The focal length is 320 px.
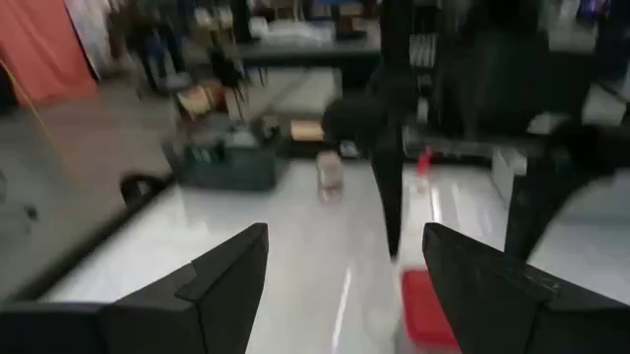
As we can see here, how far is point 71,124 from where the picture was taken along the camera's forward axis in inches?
144.07

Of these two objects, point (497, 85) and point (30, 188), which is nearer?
point (497, 85)

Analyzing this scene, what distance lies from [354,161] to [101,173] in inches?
105.71

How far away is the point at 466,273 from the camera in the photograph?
0.261ft

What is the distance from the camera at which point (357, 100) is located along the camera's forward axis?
0.19 metres

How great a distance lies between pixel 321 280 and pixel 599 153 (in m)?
0.27

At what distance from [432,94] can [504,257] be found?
14.3cm

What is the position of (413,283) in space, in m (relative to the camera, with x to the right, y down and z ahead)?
(0.072, 0.077, 0.237)

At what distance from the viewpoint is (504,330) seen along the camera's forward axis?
0.07 m

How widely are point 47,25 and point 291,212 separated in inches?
210.28

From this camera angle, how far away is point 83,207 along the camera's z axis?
2.15 m

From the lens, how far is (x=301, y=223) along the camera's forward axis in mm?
445

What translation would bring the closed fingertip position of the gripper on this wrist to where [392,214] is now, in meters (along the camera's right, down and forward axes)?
(0.037, 0.003, 0.094)

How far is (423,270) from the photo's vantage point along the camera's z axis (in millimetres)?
247

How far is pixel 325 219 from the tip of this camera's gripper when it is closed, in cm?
34.0

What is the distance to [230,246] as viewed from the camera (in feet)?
0.28

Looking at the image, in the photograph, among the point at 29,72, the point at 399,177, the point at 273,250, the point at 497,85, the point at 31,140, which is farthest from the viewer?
the point at 29,72

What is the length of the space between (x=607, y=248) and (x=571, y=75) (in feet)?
1.16

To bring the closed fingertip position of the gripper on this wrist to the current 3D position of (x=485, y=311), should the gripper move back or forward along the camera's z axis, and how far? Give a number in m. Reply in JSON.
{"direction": "back", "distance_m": 0.037}

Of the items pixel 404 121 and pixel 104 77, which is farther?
pixel 104 77

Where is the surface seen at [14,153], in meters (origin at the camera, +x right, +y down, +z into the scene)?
(-2.901, -0.252, 3.017)

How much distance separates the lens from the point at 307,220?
44.8cm

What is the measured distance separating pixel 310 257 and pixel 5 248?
2.33m

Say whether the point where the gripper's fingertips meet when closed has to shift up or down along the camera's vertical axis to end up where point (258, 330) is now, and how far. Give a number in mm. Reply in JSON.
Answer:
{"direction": "down", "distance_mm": 126}

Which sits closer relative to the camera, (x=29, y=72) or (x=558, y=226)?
(x=558, y=226)

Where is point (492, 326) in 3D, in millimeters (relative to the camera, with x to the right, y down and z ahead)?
(39, 33, 70)

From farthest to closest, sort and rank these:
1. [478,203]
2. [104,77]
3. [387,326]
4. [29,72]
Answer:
[104,77], [29,72], [478,203], [387,326]
